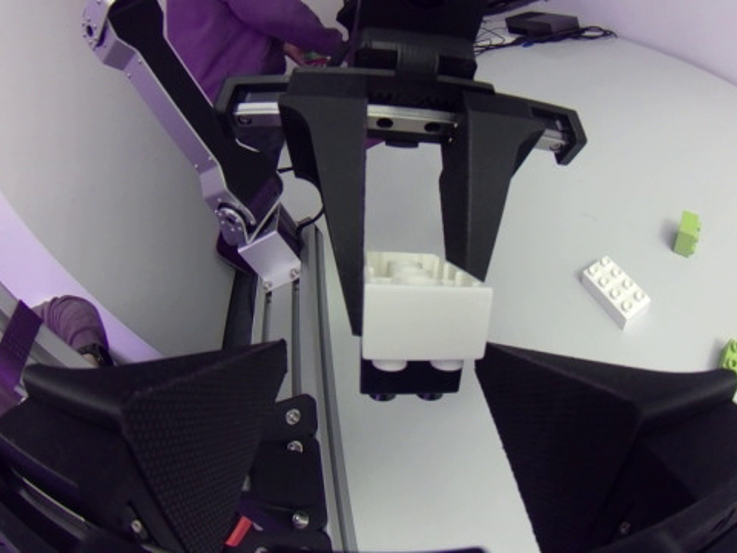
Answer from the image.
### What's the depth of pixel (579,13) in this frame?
679 mm

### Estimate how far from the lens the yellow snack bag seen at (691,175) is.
I'd need a view that shows the yellow snack bag, and this one doesn't.

